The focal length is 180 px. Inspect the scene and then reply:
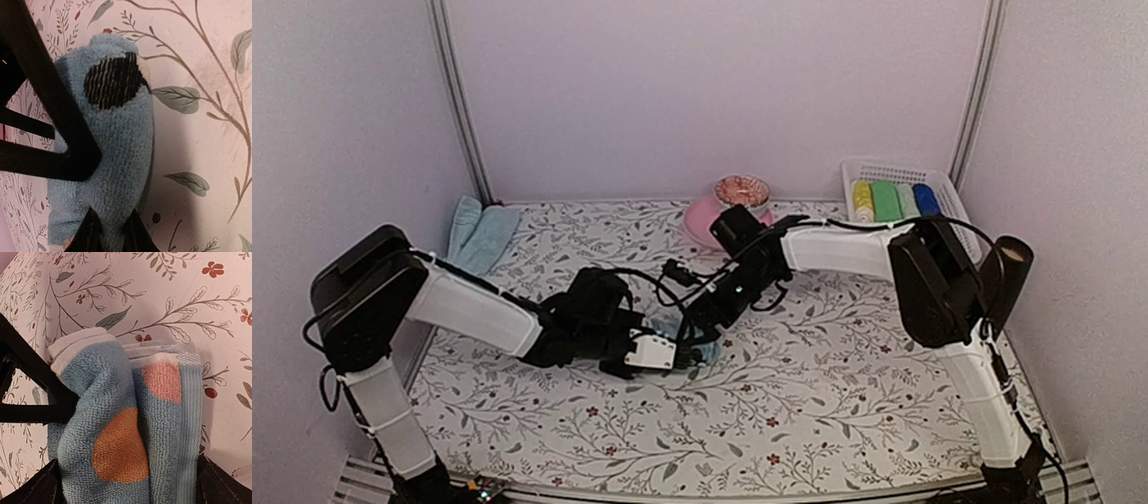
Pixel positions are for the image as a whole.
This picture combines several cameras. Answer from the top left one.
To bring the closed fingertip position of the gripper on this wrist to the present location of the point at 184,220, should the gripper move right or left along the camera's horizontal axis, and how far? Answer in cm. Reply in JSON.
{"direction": "right", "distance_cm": 4.2}

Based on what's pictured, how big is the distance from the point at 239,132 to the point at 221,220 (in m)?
0.05

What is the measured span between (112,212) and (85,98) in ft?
0.18

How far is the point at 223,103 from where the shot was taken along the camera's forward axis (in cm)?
7.7

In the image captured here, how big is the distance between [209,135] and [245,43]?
49 mm

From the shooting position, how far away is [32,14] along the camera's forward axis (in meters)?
0.21

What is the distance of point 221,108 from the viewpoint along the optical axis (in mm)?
78

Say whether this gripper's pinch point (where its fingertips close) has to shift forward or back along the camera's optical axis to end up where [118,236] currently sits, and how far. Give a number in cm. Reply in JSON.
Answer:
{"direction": "back", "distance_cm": 2.0}

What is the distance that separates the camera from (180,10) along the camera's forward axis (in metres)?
0.09

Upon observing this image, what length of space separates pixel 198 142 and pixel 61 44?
0.491 feet

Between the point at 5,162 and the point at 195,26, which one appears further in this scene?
the point at 195,26

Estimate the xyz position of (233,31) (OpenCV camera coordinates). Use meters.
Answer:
(0.055, -0.047, 0.070)

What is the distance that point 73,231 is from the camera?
8.7 cm

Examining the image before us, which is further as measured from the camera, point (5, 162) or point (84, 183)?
point (84, 183)

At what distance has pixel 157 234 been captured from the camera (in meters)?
0.10

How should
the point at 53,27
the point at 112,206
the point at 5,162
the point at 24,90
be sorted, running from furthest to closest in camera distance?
1. the point at 24,90
2. the point at 53,27
3. the point at 112,206
4. the point at 5,162

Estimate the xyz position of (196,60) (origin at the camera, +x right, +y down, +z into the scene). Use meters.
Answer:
(0.037, -0.033, 0.084)

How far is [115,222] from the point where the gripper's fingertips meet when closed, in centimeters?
1.8

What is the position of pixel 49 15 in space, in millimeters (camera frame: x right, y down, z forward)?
(-90, -134, 174)

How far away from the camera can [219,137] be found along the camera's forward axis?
0.08m

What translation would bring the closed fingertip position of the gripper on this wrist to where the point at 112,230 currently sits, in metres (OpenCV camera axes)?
(0.002, -0.001, -0.019)

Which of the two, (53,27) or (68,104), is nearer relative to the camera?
(68,104)

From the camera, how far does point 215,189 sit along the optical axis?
0.263 feet

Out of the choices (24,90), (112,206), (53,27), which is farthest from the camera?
(24,90)

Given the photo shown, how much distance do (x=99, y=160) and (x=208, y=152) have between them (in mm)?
53

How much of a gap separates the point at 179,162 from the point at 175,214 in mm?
32

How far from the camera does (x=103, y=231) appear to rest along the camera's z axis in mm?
70
